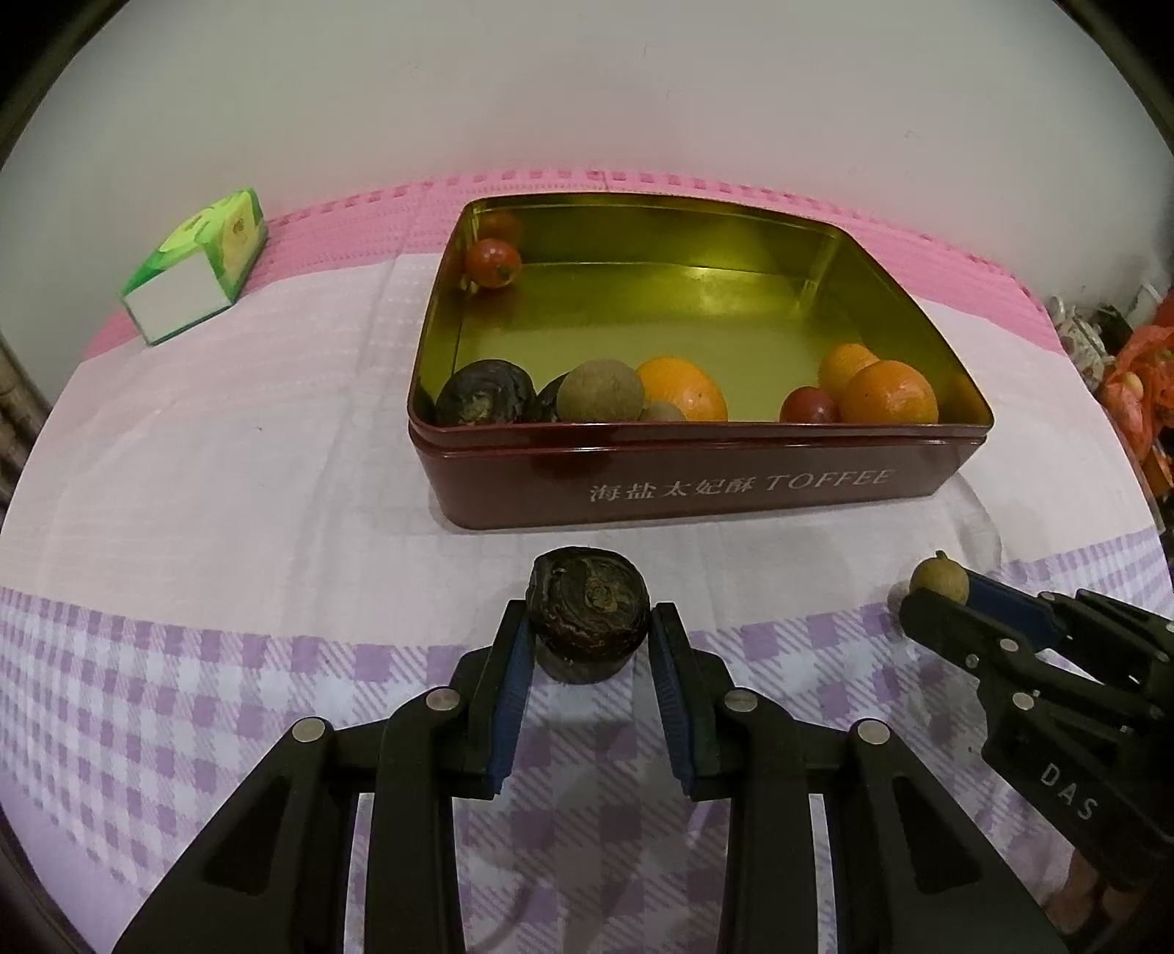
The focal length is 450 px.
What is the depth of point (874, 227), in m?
0.340
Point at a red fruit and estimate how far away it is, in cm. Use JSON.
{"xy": [491, 263], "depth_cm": 21.1}
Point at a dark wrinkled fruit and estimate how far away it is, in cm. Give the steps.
Position in the image: (585, 594)
Edges: (527, 614), (649, 614)
Apparent size = 649 - 527 = 122 px
Physical size ≈ 3.1 cm
Depth = focal length × physical size / apparent size = 450 × 3.1 / 122 = 11.4 cm
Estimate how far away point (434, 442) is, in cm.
11.9
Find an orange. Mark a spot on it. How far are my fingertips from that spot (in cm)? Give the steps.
Where the fingertips would meet: at (587, 614), depth ≈ 13.1 cm
Orange: at (679, 382), depth ≈ 15.2 cm
Ahead = object depth - fingertip depth = 15.2 - 13.1 = 2.1 cm
Right of the fingertips ≈ 3.2 cm
Down from the fingertips ≈ -7.5 cm
Distance = √(ahead² + right² + down²) = √(2.1² + 3.2² + (-7.5)²) = 8.4 cm
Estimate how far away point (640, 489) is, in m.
0.141
